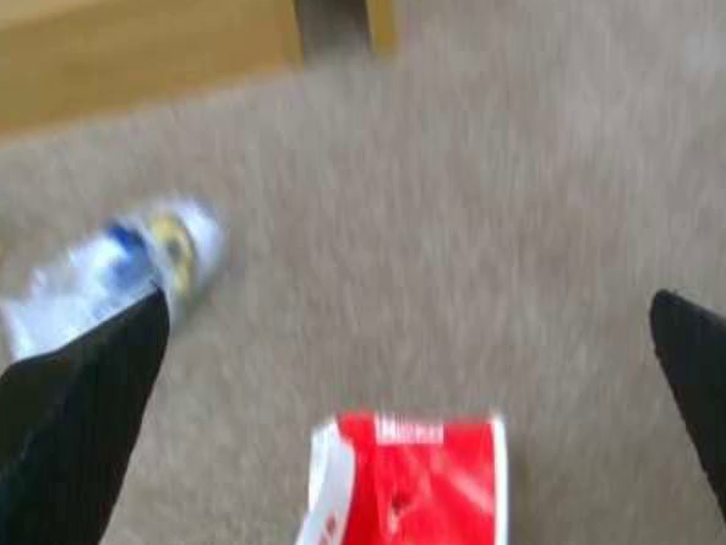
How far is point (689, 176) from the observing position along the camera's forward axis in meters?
0.488

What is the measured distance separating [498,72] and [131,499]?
45.1 cm

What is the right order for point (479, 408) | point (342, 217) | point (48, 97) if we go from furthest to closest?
point (48, 97), point (342, 217), point (479, 408)

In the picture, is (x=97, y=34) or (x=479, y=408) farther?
(x=97, y=34)

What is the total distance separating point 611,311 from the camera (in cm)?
42.0

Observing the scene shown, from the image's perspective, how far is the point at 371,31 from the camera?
0.621m

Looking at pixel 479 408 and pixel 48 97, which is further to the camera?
pixel 48 97

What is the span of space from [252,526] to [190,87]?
39.5 centimetres

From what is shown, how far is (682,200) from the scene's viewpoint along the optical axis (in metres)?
0.474

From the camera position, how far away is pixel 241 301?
470 mm

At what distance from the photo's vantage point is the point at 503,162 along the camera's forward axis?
527 mm

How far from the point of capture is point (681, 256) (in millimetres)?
440

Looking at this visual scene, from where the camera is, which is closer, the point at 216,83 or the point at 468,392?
the point at 468,392

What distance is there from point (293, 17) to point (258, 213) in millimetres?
178

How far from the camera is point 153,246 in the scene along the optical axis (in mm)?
421

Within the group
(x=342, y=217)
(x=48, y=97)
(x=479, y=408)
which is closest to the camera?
(x=479, y=408)

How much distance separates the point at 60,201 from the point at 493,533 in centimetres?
48.0

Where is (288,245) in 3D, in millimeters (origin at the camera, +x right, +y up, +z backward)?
(-63, 17, -500)

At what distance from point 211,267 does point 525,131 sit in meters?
0.297

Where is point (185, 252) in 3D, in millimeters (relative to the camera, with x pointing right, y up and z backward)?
(-129, 10, -429)

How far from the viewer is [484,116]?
22.37 inches

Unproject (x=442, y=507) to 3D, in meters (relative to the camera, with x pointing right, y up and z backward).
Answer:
(0.041, -0.091, -0.301)

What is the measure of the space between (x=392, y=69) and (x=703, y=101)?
0.297 meters
